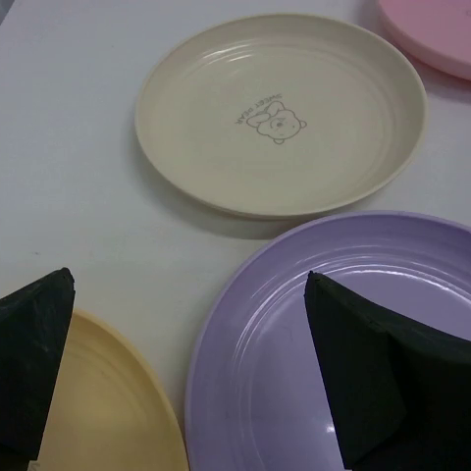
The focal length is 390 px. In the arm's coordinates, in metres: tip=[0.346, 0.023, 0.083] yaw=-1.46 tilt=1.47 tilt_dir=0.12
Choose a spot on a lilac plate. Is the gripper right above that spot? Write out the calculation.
Lilac plate: pixel (258, 416)
Going straight down, the gripper lands at: (205, 329)
Gap right in the image ≈ 0.024 m
Gap up in the image ≈ -0.037 m
Image right, in the arm's axes = (cos(yaw), sin(yaw)) = (cos(-1.46), sin(-1.46)) = (0.111, -0.994)
Image up, in the arm's axes = (-sin(yaw), cos(yaw)) = (0.994, 0.111)
Move = gap right × image right + gap up × image up = 0.024 × (0.111, -0.994) + (-0.037) × (0.994, 0.111) = (-0.034, -0.028) m
New position = tip + move = (0.346, 0.023) + (-0.034, -0.028) = (0.312, -0.005) m
Distance to move = √((-0.034)² + (-0.028)²) = 0.044 m
Lined up (within 0.02 m)? 0.044 ≥ 0.02, so no
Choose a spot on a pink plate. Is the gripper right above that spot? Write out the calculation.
Pink plate: pixel (467, 38)
Going straight down, the gripper lands at: (205, 329)
Gap right in the image ≈ 0.212 m
Gap up in the image ≈ 0.234 m
Image right, in the arm's axes = (cos(yaw), sin(yaw)) = (cos(-1.46), sin(-1.46)) = (0.111, -0.994)
Image up, in the arm's axes = (-sin(yaw), cos(yaw)) = (0.994, 0.111)
Move = gap right × image right + gap up × image up = 0.212 × (0.111, -0.994) + 0.234 × (0.994, 0.111) = (0.256, -0.185) m
New position = tip + move = (0.346, 0.023) + (0.256, -0.185) = (0.602, -0.162) m
Distance to move = √(0.256² + (-0.185)²) = 0.316 m
Lined up (within 0.02 m)? 0.316 ≥ 0.02, so no
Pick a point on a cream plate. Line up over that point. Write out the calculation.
Cream plate: pixel (274, 115)
Going straight down, the gripper lands at: (205, 329)
Gap right in the image ≈ 0.051 m
Gap up in the image ≈ 0.167 m
Image right, in the arm's axes = (cos(yaw), sin(yaw)) = (cos(-1.46), sin(-1.46)) = (0.111, -0.994)
Image up, in the arm's axes = (-sin(yaw), cos(yaw)) = (0.994, 0.111)
Move = gap right × image right + gap up × image up = 0.051 × (0.111, -0.994) + 0.167 × (0.994, 0.111) = (0.172, -0.032) m
New position = tip + move = (0.346, 0.023) + (0.172, -0.032) = (0.518, -0.009) m
Distance to move = √(0.172² + (-0.032)²) = 0.175 m
Lined up before the move (within 0.02 m)? 0.175 ≥ 0.02, so no
